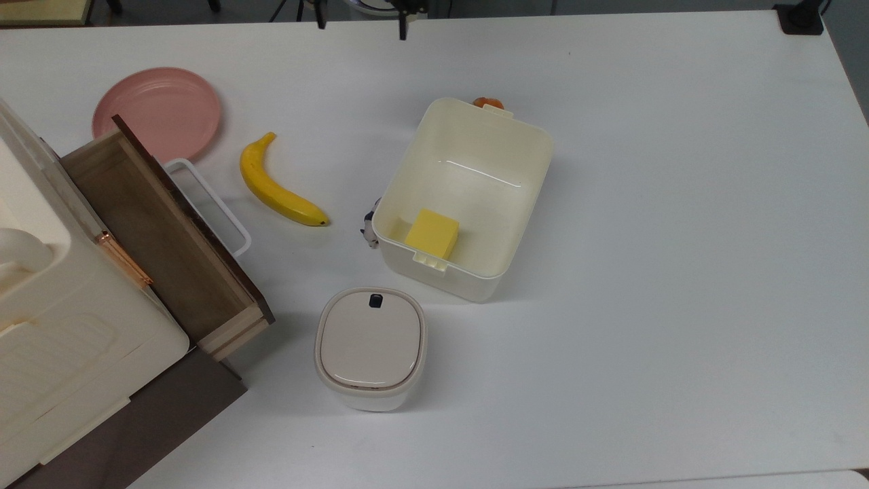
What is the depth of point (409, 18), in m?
0.653
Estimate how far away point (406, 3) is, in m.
0.633
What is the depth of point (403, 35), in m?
0.672
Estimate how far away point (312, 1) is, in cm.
64.4
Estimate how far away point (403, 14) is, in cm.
64.2
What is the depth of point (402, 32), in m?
0.666
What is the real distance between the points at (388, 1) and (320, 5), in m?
0.082
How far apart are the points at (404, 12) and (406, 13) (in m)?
0.002
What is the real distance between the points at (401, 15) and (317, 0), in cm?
9.0
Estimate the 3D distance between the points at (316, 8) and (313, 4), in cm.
0.6
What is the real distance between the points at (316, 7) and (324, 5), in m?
0.020
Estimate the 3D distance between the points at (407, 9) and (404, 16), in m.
0.017
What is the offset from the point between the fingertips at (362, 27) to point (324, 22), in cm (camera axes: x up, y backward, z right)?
0.4, 0.5, -4.2
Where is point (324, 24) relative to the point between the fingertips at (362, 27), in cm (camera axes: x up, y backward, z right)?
0.1, 0.7, -4.2
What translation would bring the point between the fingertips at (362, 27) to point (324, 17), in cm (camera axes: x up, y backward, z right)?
0.7, 1.1, -4.2
